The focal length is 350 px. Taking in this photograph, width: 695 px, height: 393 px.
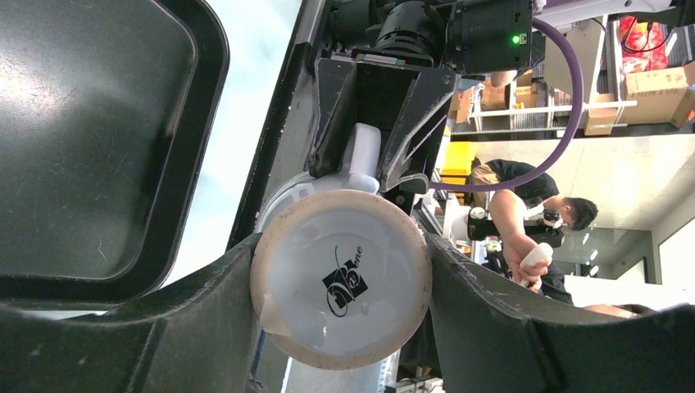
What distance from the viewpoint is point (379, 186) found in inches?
6.49

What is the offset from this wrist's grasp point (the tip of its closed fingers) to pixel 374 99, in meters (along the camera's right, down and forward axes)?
(0.017, -0.080, 0.072)

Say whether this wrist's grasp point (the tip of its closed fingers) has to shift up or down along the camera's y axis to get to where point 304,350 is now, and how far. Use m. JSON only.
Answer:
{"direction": "down", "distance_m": 0.035}

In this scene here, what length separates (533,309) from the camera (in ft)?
0.235

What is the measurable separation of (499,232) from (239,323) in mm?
1110

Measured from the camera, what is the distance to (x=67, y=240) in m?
0.221

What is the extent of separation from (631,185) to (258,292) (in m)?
5.305

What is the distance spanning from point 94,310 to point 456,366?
22.2cm

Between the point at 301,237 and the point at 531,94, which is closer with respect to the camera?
the point at 301,237

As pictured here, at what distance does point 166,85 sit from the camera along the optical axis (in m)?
0.280

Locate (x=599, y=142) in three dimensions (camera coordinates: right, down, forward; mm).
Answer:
(2796, -617, 3918)

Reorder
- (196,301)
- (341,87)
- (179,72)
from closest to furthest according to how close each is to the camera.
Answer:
(196,301) < (341,87) < (179,72)

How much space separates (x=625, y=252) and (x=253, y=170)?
18.888 feet

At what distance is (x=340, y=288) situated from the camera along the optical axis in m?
0.125

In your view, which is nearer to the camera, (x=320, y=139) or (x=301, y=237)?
(x=301, y=237)

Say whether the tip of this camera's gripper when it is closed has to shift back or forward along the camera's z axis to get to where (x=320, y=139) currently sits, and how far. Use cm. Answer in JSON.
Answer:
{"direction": "forward", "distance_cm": 1.8}

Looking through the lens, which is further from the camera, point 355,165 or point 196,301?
point 355,165

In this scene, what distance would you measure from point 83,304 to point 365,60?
0.225m

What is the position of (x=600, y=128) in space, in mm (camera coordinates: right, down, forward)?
(2746, -747, 3834)

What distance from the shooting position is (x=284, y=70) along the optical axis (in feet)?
1.401

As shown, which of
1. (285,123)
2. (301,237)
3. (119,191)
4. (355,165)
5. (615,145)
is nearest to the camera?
(301,237)

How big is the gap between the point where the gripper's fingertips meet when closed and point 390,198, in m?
0.181

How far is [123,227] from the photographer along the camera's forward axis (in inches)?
9.92

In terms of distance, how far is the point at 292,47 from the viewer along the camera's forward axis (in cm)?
43.6

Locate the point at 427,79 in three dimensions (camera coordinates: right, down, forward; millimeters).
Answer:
(43, -65, 194)

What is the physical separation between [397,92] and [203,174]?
7.67 inches

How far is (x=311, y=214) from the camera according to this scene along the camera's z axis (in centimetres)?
12.4
